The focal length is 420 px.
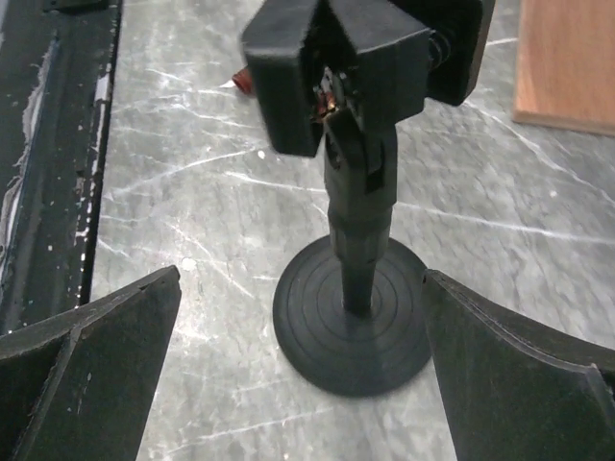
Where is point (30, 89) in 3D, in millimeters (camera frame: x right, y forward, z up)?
(-264, 396, 134)

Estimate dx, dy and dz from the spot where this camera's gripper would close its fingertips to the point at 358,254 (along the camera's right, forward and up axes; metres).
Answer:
(0.025, 0.020, 0.008)

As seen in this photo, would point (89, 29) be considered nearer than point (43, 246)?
No

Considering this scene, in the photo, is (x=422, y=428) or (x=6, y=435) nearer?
(x=6, y=435)

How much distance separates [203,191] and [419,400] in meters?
0.218

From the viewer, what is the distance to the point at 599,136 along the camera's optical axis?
0.323 m

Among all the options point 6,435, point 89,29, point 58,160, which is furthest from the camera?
point 89,29

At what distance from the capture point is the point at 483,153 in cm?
32.6

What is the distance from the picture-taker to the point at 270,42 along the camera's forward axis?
0.074 metres

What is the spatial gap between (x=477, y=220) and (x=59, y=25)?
18.04 inches

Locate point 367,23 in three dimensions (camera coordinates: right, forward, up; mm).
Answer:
(12, 83, 42)

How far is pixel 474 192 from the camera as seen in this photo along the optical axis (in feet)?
1.022

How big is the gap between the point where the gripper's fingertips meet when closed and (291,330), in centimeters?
12.9

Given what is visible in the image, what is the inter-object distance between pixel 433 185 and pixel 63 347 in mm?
281

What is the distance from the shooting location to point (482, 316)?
9.8 cm

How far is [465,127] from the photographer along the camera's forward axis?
0.338m

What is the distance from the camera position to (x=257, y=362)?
271mm

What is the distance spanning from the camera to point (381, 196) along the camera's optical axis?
0.134m

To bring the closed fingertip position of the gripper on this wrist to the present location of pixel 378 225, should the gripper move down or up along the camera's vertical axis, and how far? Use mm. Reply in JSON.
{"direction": "up", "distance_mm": 20}

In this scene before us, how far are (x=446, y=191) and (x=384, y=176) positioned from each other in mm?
203

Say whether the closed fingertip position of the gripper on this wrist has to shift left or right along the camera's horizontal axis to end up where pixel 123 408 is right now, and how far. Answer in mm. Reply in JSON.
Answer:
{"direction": "left", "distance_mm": 44}

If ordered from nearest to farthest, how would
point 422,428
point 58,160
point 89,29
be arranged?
point 422,428 < point 58,160 < point 89,29

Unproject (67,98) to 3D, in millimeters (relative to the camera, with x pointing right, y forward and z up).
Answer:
(-226, 392, 124)

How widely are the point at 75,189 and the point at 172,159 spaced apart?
0.083m

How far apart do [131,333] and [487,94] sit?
344 millimetres

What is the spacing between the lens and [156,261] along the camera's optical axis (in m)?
0.310
